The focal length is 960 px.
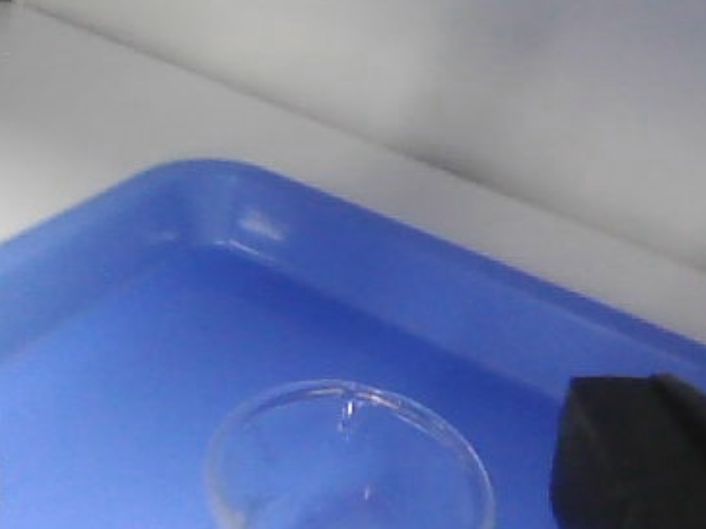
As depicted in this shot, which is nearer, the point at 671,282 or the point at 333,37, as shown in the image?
the point at 671,282

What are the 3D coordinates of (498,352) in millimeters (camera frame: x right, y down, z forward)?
(53, 32, 361)

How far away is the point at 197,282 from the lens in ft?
1.224

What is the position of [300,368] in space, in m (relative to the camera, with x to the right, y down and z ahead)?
(-0.019, 0.037, 0.343)

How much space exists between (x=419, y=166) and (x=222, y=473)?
30.4cm

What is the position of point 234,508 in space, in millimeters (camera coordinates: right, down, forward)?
(-27, 54, 218)

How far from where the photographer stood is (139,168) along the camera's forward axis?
0.447 m

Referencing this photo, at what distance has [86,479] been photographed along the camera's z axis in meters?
0.286

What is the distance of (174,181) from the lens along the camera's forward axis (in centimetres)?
37.2

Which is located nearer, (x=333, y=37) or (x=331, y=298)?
(x=331, y=298)

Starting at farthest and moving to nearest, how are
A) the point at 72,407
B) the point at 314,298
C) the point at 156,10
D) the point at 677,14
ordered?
the point at 156,10 → the point at 677,14 → the point at 314,298 → the point at 72,407

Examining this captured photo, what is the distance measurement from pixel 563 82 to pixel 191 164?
0.624ft

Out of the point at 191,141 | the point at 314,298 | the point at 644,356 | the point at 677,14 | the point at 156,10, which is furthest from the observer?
the point at 156,10

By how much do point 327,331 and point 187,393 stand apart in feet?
0.209

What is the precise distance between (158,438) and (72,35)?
1.177 feet

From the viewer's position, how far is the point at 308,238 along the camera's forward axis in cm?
38.2

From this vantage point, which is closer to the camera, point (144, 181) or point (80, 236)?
point (80, 236)

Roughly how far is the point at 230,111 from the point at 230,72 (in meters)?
0.046

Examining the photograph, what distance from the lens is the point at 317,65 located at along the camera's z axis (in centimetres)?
52.7

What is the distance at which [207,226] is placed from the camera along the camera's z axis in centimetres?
38.8

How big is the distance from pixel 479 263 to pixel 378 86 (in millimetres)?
184

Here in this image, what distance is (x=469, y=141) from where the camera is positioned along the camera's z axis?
500mm

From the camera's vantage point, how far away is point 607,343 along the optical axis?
0.345m
